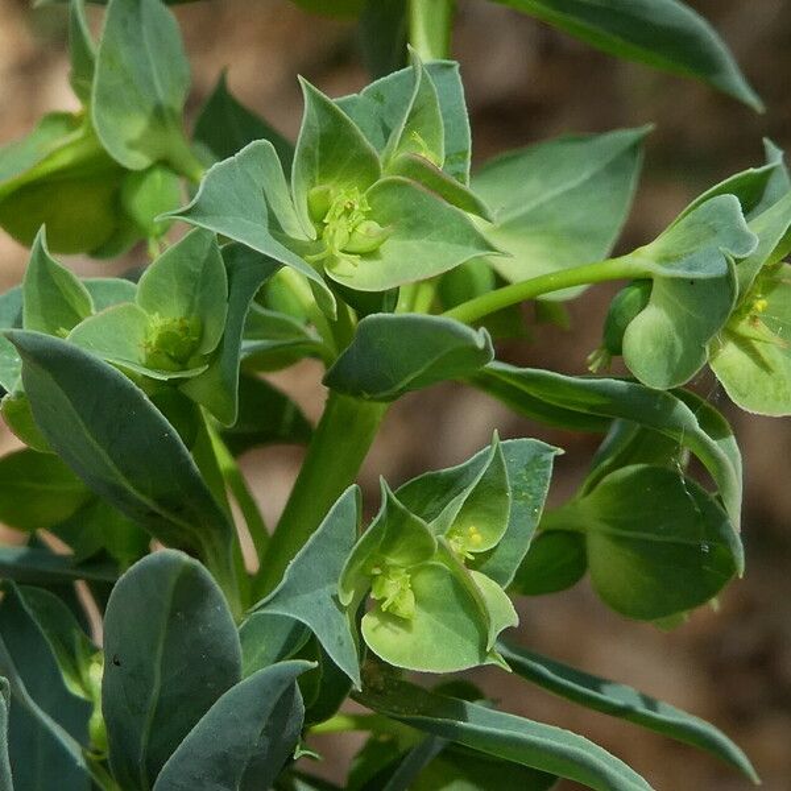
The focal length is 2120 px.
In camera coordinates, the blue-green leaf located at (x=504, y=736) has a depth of 13.6 cm.
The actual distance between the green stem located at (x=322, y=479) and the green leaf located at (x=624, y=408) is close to 2.4 cm.
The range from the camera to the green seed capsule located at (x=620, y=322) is 14.5 cm.
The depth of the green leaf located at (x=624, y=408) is 14.1 cm.
